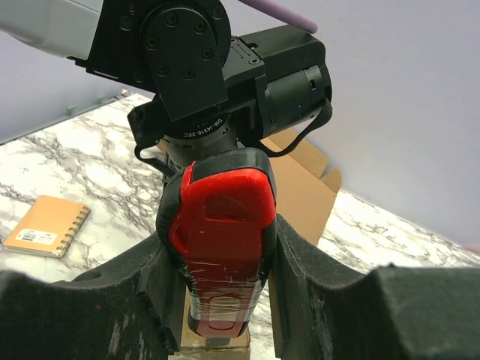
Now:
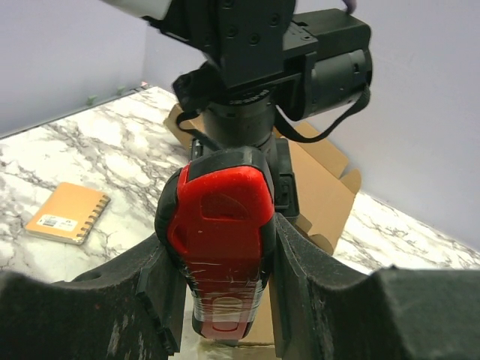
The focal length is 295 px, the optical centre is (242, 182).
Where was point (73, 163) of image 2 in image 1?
[52, 175]
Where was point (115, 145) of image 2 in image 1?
[95, 155]
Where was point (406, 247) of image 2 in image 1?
[386, 243]
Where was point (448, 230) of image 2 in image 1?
[427, 225]
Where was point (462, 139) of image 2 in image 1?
[434, 136]
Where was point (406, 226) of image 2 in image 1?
[386, 222]
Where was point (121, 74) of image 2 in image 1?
[100, 83]
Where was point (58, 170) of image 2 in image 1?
[37, 183]
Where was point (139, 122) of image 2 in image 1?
[120, 131]
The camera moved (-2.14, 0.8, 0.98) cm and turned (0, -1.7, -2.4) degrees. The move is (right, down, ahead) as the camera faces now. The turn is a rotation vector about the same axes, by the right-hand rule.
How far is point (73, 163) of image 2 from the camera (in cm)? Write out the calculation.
In image 1: (52, 175)
Lens distortion: small
Corrected for the turn = (52, 175) rotated by (0, 1.7, 2.4) degrees = (65, 168)
Shift in x = 65 - 73 = -8 px, too small to triangulate
Depth ≈ 54.8 cm
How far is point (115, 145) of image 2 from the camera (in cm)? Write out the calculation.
In image 1: (95, 155)
Lens distortion: small
Corrected for the turn = (95, 155) rotated by (0, 1.7, 2.4) degrees = (107, 150)
Shift in x = 107 - 115 = -8 px, too small to triangulate
Depth ≈ 62.5 cm
